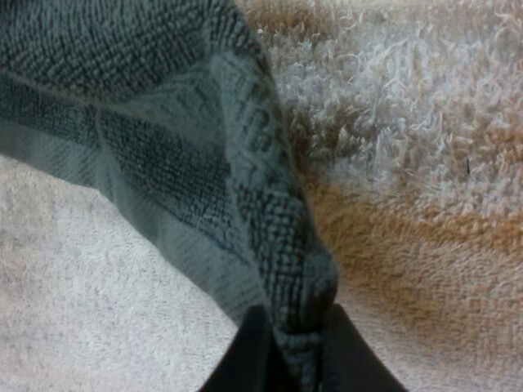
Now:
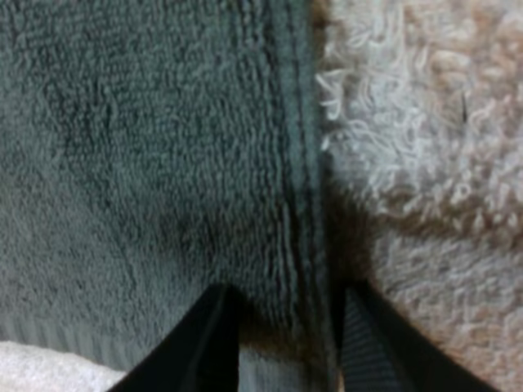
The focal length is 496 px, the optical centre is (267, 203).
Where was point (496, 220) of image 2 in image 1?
[484, 226]
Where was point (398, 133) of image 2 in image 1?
[432, 177]
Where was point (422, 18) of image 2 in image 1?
[449, 120]
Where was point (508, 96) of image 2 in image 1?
[490, 161]
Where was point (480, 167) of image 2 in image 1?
[477, 196]
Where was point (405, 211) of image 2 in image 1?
[434, 222]
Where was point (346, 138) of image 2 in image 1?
[404, 179]
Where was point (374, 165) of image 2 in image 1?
[419, 195]
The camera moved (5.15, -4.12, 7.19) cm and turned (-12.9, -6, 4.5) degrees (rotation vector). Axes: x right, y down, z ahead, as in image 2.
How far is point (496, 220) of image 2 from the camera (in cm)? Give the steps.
Same point in image 1: (484, 226)
Lens distortion: small
Corrected for the turn = (484, 226) rotated by (12.9, 6, -4.5) degrees = (551, 91)
Disparity in y = 91 - 220 = -129 px
Pixels from centre = 91 - 203 = -112 px
Depth = (focal length * move down - pixels from centre * move ahead) / disparity = (496 * (-4.12) - (-112) * 7.19) / (-129) = (-2043.52 - (-805.28)) / (-129) = -1238.24 / (-129) = 9.6 cm
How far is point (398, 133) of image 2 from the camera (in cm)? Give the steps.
Same point in image 1: (432, 177)
Lens distortion: small
Corrected for the turn = (432, 177) rotated by (12.9, 6, -4.5) degrees = (493, 42)
Disparity in x = 493 - 398 = 95 px
Pixels from centre = 493 - 267 = 226 px
Depth = (focal length * move right - pixels from centre * move ahead) / disparity = (496 * 5.15 - 226 * 7.19) / 95 = (2554.4 - 1624.94) / 95 = 929.46 / 95 = 9.8 cm
